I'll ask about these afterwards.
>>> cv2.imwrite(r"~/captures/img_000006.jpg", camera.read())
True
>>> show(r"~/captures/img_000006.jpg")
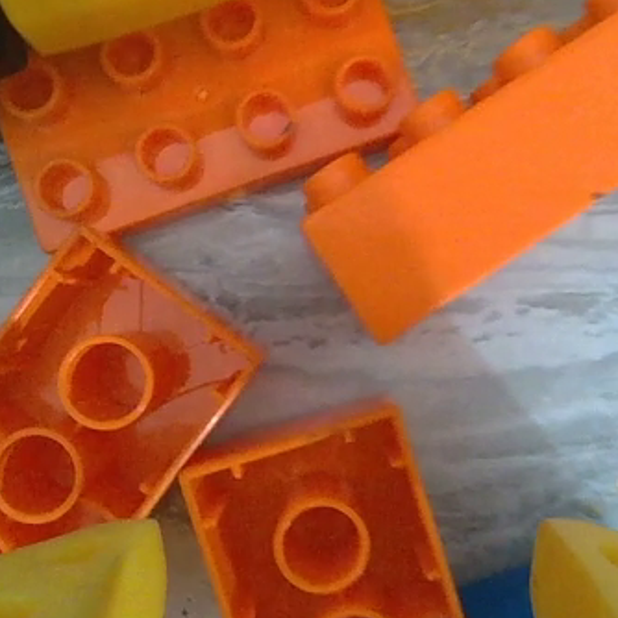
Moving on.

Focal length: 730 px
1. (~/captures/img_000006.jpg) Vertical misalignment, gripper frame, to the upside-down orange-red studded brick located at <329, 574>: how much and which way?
0.008 metres down.
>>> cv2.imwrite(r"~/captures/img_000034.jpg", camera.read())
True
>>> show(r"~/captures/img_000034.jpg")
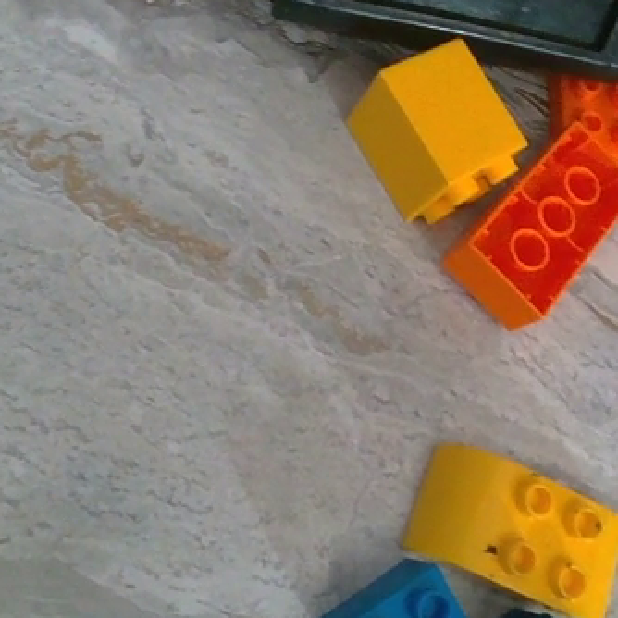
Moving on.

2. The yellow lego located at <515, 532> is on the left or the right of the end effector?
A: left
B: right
B
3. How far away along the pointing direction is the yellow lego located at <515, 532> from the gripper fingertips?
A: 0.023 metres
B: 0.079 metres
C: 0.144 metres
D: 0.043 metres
B
